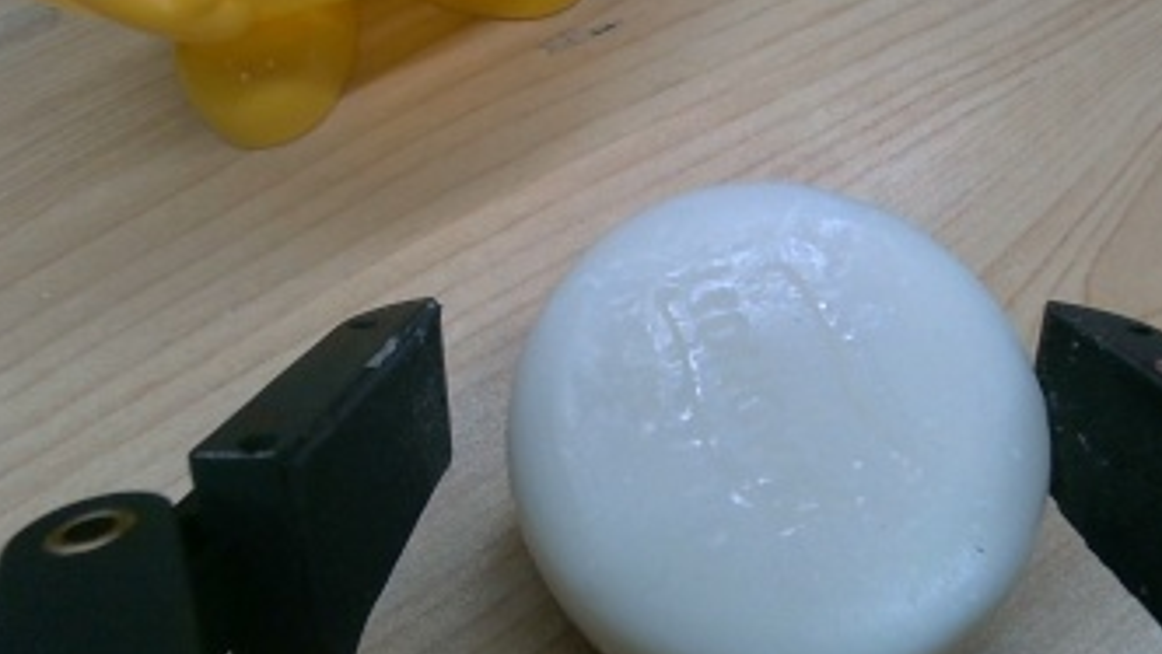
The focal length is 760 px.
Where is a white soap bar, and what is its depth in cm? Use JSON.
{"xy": [782, 414], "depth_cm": 8.7}
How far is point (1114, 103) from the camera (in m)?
0.154
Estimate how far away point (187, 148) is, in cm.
15.0
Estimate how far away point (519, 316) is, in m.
0.132
